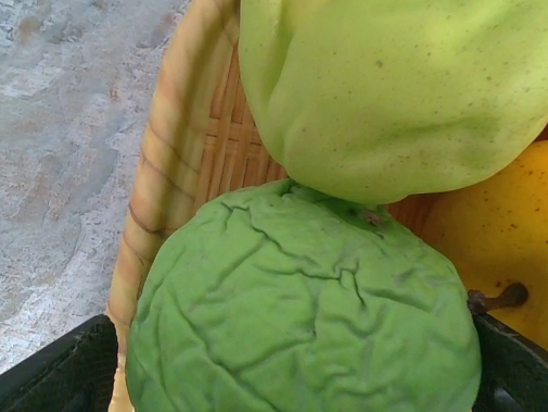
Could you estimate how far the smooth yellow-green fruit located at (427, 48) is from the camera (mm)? 59
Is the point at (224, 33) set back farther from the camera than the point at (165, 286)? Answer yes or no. yes
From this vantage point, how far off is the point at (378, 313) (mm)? 70
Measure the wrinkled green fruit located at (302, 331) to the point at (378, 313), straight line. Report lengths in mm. 13
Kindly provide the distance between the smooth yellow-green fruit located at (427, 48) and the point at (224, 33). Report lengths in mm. 66
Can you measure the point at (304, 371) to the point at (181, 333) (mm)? 22
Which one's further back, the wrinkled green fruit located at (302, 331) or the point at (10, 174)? point at (10, 174)
